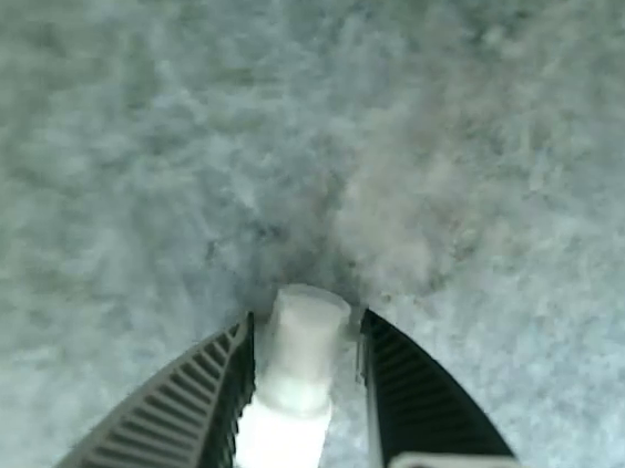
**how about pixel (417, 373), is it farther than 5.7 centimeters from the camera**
Yes.

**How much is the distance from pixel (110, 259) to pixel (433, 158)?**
8.9 centimeters.

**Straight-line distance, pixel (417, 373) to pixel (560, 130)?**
7.5 centimeters.

